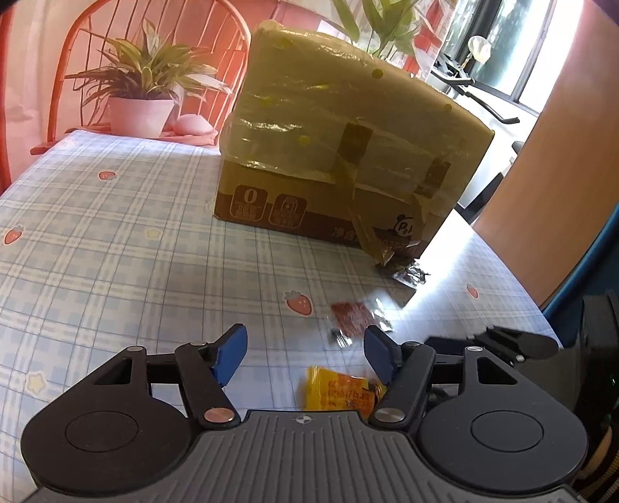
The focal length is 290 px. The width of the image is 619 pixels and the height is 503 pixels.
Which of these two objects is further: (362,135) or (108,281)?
(362,135)

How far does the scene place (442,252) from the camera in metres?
0.457

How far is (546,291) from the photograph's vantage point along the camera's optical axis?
0.457 meters

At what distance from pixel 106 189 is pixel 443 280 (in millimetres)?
477

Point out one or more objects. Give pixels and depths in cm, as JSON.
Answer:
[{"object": "worktop", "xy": [116, 232], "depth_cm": 25.1}, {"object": "taped cardboard box", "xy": [348, 136], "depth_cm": 26.2}, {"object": "potted plant", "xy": [141, 89], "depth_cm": 41.8}]

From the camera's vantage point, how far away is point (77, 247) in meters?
0.217

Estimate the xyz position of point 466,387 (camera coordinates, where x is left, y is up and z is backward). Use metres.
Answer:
(-0.046, -0.035, -0.066)

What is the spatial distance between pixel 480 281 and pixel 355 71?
1.298 feet

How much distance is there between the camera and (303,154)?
10.64 inches

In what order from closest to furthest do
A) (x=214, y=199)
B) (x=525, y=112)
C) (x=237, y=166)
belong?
(x=237, y=166) → (x=214, y=199) → (x=525, y=112)

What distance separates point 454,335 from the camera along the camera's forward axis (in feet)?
1.010

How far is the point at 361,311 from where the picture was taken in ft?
0.949

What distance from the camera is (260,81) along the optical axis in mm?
219

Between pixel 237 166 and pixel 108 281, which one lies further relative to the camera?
pixel 237 166

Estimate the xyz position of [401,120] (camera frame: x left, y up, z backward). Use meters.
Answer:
(-0.099, 0.140, -0.253)

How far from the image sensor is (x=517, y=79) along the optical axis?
1075mm

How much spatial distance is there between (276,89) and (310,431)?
0.840ft

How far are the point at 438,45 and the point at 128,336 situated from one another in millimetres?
942
